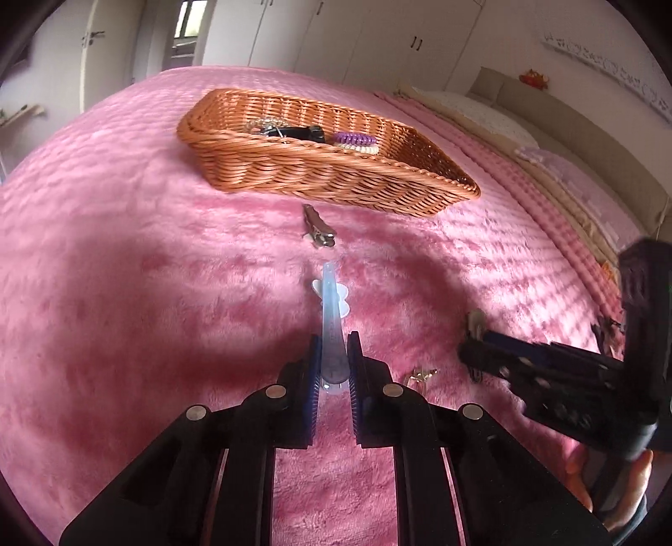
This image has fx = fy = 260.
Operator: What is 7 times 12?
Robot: It is 84.
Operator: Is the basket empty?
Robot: No, there are a few items inside it.
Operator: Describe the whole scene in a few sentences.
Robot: A bed with a fluffy pink cover has a woven basket and several small clips on it. Black gripper jaws reach in from the bottom around a pale blue clip, and a second black gripper is on the right with part of a hand below it. White cupboards, an open door and a padded headboard are in the background.
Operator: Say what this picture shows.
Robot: It shows a black gripper at a pale blue clip on a pink bed cover, with a wicker basket behind it.
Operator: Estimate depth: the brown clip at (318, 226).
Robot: 7.5 in
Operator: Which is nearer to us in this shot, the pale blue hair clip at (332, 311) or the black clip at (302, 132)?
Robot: the pale blue hair clip
